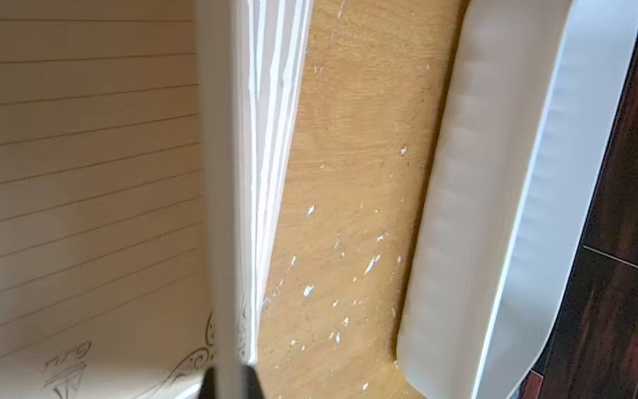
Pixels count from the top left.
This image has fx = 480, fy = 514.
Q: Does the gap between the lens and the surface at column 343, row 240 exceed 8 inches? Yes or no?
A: yes
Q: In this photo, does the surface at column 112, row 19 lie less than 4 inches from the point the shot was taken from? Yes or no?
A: no
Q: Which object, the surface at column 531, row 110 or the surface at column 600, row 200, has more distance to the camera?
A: surface at column 600, row 200
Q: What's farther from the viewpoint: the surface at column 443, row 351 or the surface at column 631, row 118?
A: surface at column 631, row 118
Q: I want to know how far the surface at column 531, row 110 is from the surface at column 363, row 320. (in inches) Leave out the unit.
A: 7.1
